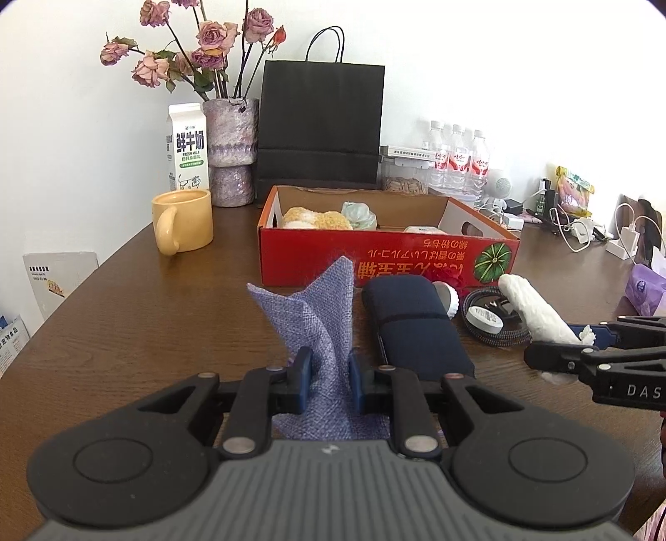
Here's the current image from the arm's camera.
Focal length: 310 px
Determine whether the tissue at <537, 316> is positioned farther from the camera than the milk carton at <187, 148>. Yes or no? No
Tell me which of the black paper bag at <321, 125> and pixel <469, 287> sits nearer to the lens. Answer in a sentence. Of the black paper bag at <321, 125> and pixel <469, 287>, the lower depth value goes to pixel <469, 287>.
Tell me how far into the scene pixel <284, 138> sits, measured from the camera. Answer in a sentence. The estimated depth of pixel <284, 138> from the camera is 59.6 centimeters.
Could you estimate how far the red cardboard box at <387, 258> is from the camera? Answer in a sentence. The camera is separated from the red cardboard box at <387, 258> by 34.5 centimeters.
